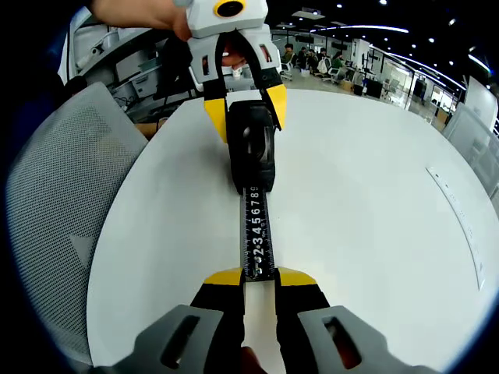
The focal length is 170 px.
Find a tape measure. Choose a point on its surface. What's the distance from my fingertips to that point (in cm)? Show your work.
Where the fingertips would meet: pixel (260, 267), depth ≈ 12.5 cm
Tape measure: pixel (259, 266), depth ≈ 11.4 cm
Ahead = object depth - fingertip depth = 11.4 - 12.5 = -1.1 cm
Right of the fingertips ≈ -0.1 cm
Down from the fingertips ≈ -0.6 cm
Straight-line distance = √(ahead² + right² + down²) = √((-1.1)² + (-0.1)² + (-0.6)²) = 1.3 cm
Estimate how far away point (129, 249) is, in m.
0.138
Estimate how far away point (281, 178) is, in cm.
19.7
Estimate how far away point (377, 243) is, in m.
0.131
